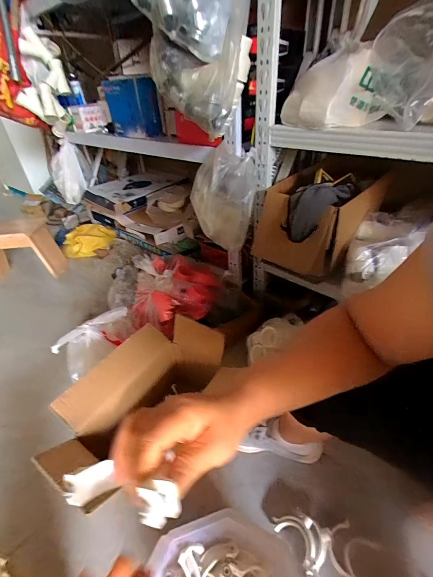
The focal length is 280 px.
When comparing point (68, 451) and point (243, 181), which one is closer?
point (68, 451)

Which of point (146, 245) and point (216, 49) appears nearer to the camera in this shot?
point (216, 49)

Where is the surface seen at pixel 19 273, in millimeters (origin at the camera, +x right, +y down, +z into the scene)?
(-1065, -83, 1502)

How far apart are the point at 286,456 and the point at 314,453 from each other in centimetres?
6.9

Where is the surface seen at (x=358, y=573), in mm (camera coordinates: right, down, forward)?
(268, 539, 524)

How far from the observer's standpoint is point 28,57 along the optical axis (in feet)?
3.978

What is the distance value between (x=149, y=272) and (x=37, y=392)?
53.9 centimetres

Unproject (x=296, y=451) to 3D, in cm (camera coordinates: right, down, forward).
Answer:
(19.9, 40.4, 68.9)

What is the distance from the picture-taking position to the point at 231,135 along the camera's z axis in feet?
2.567

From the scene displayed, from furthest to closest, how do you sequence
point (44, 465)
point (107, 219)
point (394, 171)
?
point (107, 219), point (394, 171), point (44, 465)

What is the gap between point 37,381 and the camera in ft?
3.124

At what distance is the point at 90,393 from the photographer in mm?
660

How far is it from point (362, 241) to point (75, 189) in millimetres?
1472

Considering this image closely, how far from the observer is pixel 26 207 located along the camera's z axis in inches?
88.77

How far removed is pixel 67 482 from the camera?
22.7cm

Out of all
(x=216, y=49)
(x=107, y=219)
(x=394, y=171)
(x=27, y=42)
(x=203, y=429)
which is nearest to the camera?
(x=203, y=429)

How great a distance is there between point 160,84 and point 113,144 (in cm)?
61.0

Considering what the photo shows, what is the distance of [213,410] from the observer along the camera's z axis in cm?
24.0

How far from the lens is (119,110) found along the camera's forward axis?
3.483 feet

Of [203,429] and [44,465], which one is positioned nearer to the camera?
[203,429]

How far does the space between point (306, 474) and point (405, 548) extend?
0.683 ft

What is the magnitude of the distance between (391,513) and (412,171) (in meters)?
0.857

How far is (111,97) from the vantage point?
1062 mm
